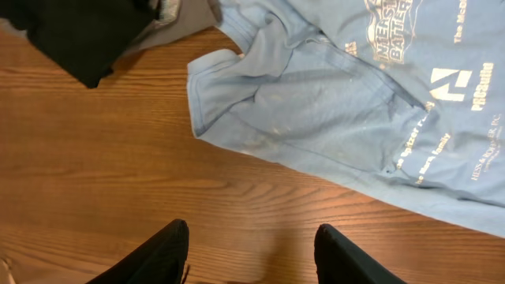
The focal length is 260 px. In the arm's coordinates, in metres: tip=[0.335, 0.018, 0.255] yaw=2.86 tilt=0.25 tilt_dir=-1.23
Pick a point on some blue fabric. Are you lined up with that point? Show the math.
Blue fabric: pixel (361, 102)
Spot straight below the gripper: (281, 119)
Gap right in the image ~ 0.101 m
Gap up in the image ~ 0.026 m
Image right, in the arm's axes = (cos(yaw), sin(yaw)) = (cos(2.86), sin(2.86)) = (-0.961, 0.278)
Image up, in the arm's axes = (-sin(yaw), cos(yaw)) = (-0.278, -0.961)
Move = gap right * image right + gap up * image up = 0.101 * (-0.961, 0.278) + 0.026 * (-0.278, -0.961) = (-0.104, 0.003) m
Target = tip + move = (0.335, 0.018) + (-0.104, 0.003) = (0.231, 0.021) m
Length of the move = sqrt((-0.104)**2 + 0.003**2) = 0.104 m
Lined up (within 0.02 m)? 0.104 >= 0.02, so no
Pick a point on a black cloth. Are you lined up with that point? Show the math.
Black cloth: pixel (83, 31)
Spot straight below the gripper: (281, 119)
Gap right in the image ~ -0.208 m
Gap up in the image ~ 0.101 m
Image right, in the arm's axes = (cos(yaw), sin(yaw)) = (cos(2.86), sin(2.86)) = (-0.961, 0.278)
Image up, in the arm's axes = (-sin(yaw), cos(yaw)) = (-0.278, -0.961)
Move = gap right * image right + gap up * image up = -0.208 * (-0.961, 0.278) + 0.101 * (-0.278, -0.961) = (0.172, -0.155) m
Target = tip + move = (0.335, 0.018) + (0.172, -0.155) = (0.507, -0.137) m
Length of the move = sqrt(0.172**2 + (-0.155)**2) = 0.232 m
Lined up (within 0.02 m)? 0.232 >= 0.02, so no
